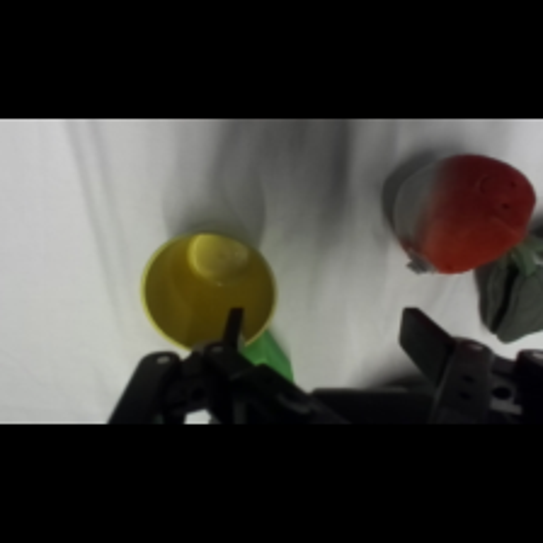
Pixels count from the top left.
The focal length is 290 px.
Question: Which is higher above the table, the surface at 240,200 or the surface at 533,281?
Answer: surface at 533,281

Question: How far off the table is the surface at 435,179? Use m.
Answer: 0.043

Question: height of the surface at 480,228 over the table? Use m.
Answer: 0.068

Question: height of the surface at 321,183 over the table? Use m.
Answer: 0.000

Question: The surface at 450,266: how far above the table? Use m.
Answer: 0.067

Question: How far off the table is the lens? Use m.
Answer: 0.236

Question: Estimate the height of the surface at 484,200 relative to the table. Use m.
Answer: 0.063

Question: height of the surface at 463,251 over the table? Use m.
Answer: 0.068

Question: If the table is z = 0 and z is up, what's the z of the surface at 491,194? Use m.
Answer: 0.062

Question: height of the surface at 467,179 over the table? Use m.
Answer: 0.054

